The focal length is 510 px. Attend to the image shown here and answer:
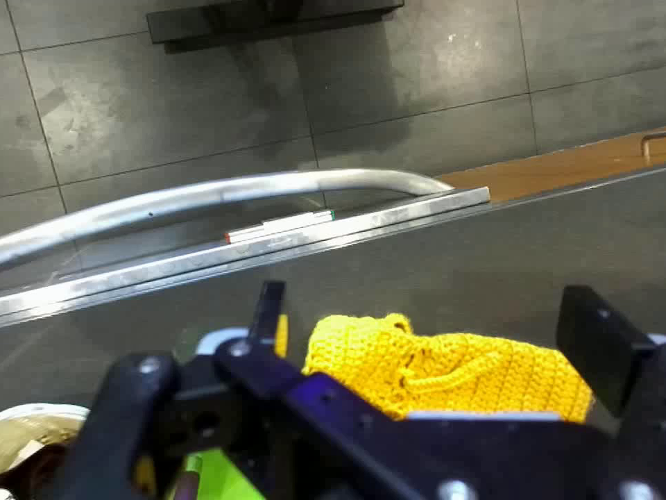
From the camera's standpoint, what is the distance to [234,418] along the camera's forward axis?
0.116m

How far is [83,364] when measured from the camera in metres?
0.402

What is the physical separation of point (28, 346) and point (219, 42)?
987mm

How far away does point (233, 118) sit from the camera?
1228 mm

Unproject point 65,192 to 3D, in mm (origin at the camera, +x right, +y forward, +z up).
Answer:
(-617, 1174, 134)

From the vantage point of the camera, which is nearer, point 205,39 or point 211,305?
point 211,305

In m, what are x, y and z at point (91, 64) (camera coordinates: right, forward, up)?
(-0.548, 1.154, 0.420)

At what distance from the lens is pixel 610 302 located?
0.495 m

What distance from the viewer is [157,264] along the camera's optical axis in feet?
1.401

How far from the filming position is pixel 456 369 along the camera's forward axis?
1.412ft

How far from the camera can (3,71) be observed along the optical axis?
44.09 inches

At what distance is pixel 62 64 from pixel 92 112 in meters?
0.117

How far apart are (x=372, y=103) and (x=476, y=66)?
0.302 m

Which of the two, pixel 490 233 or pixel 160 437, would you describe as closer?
pixel 160 437

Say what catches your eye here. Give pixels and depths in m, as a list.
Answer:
- yellow knitted cloth (476, 392): 0.438 m

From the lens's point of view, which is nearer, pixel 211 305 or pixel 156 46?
pixel 211 305

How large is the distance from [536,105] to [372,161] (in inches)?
18.99

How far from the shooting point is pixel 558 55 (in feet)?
4.517
